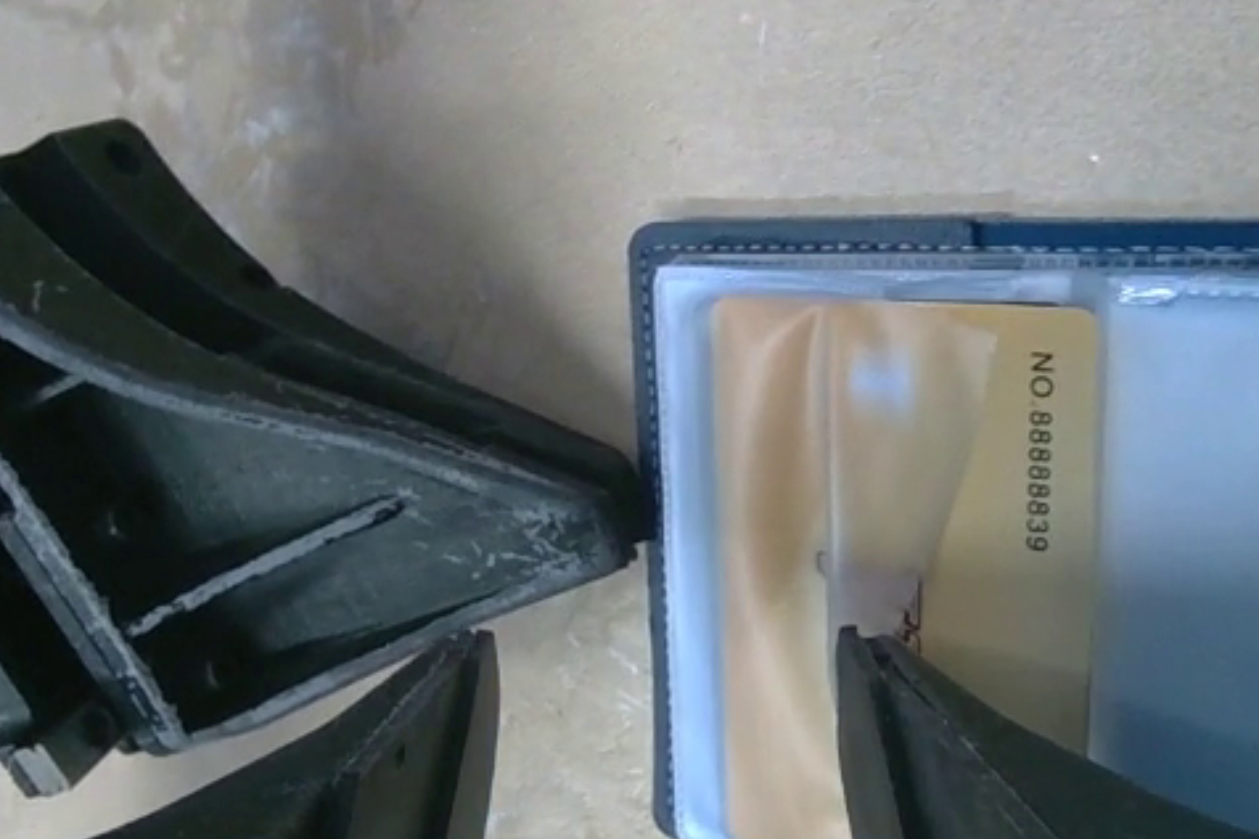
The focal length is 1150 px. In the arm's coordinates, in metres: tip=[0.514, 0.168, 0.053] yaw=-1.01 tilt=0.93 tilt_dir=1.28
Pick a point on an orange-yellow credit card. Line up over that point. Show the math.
Orange-yellow credit card: pixel (916, 522)
Going straight down, the gripper lands at: (811, 627)
Error right in the picture: about 0.018 m
Error up in the picture: about 0.019 m
Picture right, in the arm's axes = (cos(yaw), sin(yaw)) = (cos(-1.01), sin(-1.01)) = (0.532, -0.847)
Picture up, in the arm's axes = (-sin(yaw), cos(yaw)) = (0.847, 0.532)
Move = error right * picture right + error up * picture up = 0.018 * (0.532, -0.847) + 0.019 * (0.847, 0.532) = (0.026, -0.005) m
Goal = tip + move = (0.514, 0.168) + (0.026, -0.005) = (0.540, 0.163) m
Distance to move = sqrt(0.026^2 + (-0.005)^2) = 0.026 m
Lined up already (within 0.02 m)? 0.026 >= 0.02, so no
